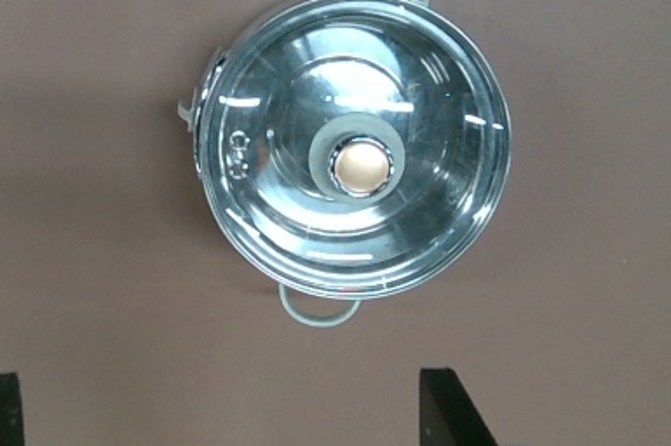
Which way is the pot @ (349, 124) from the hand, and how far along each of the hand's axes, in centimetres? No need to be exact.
Right: 7 cm, up: 3 cm, forward: 33 cm.
